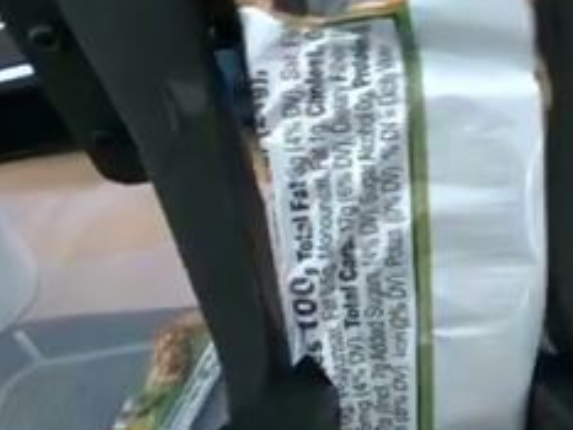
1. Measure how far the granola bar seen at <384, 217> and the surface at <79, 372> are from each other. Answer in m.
About 0.355 metres, straight-line.
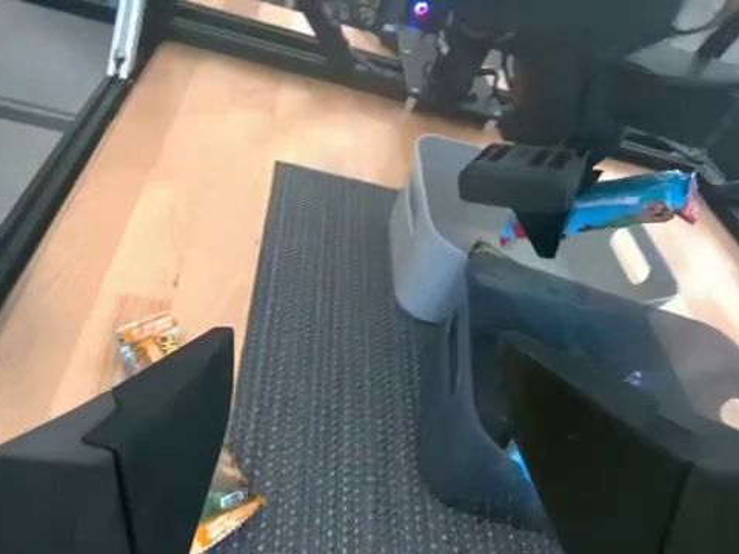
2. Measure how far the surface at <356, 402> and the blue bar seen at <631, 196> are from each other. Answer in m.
About 0.203 metres, straight-line.
